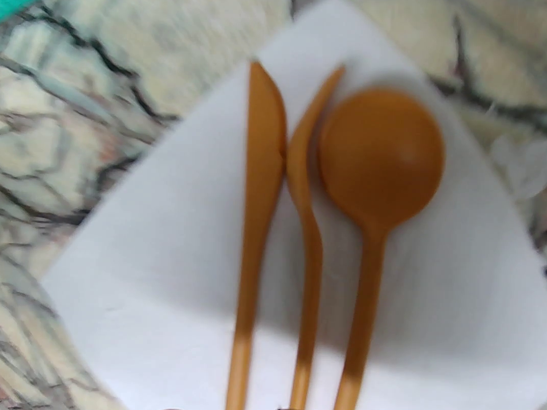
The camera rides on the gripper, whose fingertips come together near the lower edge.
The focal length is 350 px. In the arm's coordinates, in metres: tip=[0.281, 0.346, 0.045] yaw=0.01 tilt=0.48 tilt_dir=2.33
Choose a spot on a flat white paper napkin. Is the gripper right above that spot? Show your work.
Flat white paper napkin: at (142, 280)
Spot straight below the gripper: (271, 345)
Gap right in the picture ≈ -0.057 m
Gap up in the picture ≈ 0.021 m
Picture right, in the arm's axes = (cos(yaw), sin(yaw)) = (cos(0.01), sin(0.01)) = (1.000, 0.010)
Picture up, in the arm's axes = (-sin(yaw), cos(yaw)) = (-0.010, 1.000)
Move = gap right × picture right + gap up × picture up = -0.057 × (1.000, 0.010) + 0.021 × (-0.010, 1.000) = (-0.057, 0.020) m
New position = tip + move = (0.281, 0.346) + (-0.057, 0.020) = (0.224, 0.366) m
Distance to move = √((-0.057)² + 0.020²) = 0.060 m
Lined up (within 0.02 m)? 0.060 ≥ 0.02, so no
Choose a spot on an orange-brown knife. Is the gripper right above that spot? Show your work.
Orange-brown knife: at (252, 220)
Spot straight below the gripper: (271, 345)
Gap right in the picture ≈ -0.009 m
Gap up in the picture ≈ 0.048 m
Picture right, in the arm's axes = (cos(yaw), sin(yaw)) = (cos(0.01), sin(0.01)) = (1.000, 0.010)
Picture up, in the arm's axes = (-sin(yaw), cos(yaw)) = (-0.010, 1.000)
Move = gap right × picture right + gap up × picture up = -0.009 × (1.000, 0.010) + 0.048 × (-0.010, 1.000) = (-0.009, 0.048) m
New position = tip + move = (0.281, 0.346) + (-0.009, 0.048) = (0.272, 0.394) m
Distance to move = √((-0.009)² + 0.048²) = 0.049 m
Lined up (within 0.02 m)? 0.049 ≥ 0.02, so no
